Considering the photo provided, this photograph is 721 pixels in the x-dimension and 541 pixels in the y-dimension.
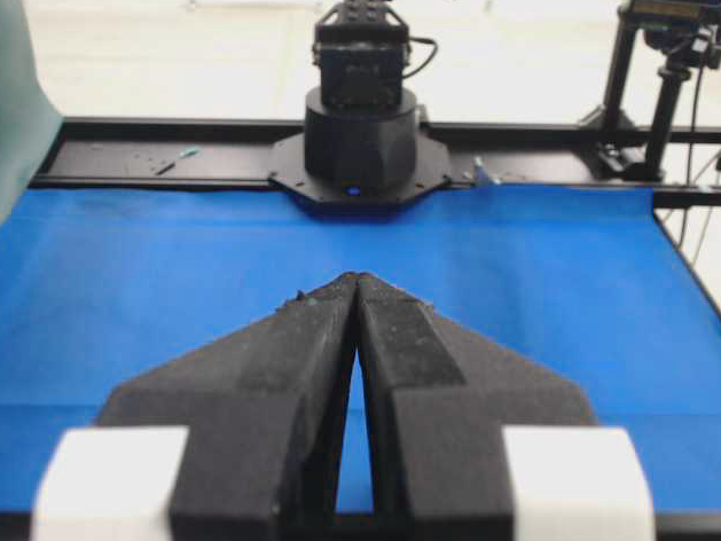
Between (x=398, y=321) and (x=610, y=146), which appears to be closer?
(x=398, y=321)

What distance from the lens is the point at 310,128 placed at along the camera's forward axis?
76.2cm

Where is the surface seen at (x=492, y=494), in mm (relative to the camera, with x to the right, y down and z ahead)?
(15, 25, 82)

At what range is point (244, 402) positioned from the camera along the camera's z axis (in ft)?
0.300

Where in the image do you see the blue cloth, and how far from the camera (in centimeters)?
(132, 282), 65.2 centimeters

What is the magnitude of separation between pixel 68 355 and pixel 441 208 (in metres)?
0.393

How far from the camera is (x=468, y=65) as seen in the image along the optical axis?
2899 mm

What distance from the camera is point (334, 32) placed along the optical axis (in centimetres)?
72.5

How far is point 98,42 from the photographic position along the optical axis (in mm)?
3224

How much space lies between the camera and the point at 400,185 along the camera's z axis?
768 millimetres

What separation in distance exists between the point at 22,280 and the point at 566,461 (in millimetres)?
661

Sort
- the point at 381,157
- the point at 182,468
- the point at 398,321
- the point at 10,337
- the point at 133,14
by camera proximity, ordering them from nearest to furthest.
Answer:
the point at 182,468 → the point at 398,321 → the point at 10,337 → the point at 381,157 → the point at 133,14

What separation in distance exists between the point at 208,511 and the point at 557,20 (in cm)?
375.8

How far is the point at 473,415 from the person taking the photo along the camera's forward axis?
0.090 meters

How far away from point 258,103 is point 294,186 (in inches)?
77.57

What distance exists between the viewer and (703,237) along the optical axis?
730mm

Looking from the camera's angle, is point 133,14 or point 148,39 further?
point 133,14

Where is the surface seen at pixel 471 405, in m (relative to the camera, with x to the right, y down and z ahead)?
(0.014, 0.017, 0.091)
